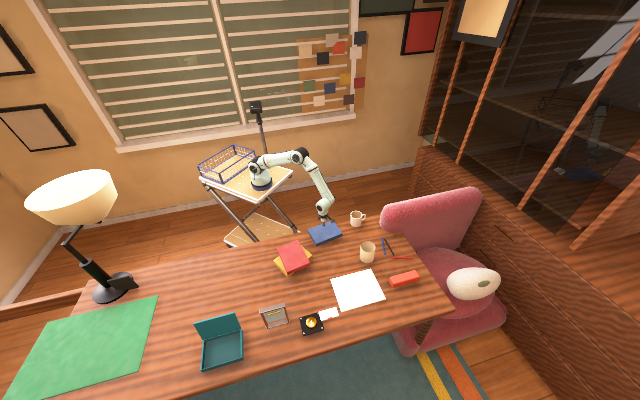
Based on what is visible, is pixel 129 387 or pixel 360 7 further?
pixel 360 7

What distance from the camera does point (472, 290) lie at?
1.59m

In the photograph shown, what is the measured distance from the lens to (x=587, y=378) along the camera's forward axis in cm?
141.0

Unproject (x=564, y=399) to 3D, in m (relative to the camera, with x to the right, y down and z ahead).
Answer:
(1.585, 1.294, 1.565)

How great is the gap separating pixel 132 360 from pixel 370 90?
317.8 cm

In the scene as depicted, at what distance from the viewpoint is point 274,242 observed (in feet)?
5.92

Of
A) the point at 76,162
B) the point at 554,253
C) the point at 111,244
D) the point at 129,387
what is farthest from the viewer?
the point at 111,244

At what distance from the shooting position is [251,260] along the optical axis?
168.8 centimetres

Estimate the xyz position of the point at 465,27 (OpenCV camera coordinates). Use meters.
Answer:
(1.023, -1.213, 1.697)

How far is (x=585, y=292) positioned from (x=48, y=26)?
4046 millimetres

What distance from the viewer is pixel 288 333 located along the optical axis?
131.1cm

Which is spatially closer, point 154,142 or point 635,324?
point 635,324

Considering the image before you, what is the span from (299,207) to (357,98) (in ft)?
5.03

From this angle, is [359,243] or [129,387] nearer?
[129,387]

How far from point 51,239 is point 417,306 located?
4013 mm

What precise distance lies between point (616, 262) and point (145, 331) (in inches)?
107.56

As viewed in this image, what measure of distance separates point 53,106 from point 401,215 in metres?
3.27

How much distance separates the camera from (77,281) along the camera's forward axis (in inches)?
97.86

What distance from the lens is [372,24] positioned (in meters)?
2.52

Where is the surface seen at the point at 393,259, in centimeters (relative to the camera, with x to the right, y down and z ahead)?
(50.1, 40.6, 164.7)

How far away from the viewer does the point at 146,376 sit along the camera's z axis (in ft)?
3.89

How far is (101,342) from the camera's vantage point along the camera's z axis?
1307 millimetres

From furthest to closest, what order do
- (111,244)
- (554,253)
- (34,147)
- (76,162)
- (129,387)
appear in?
(111,244), (76,162), (34,147), (554,253), (129,387)
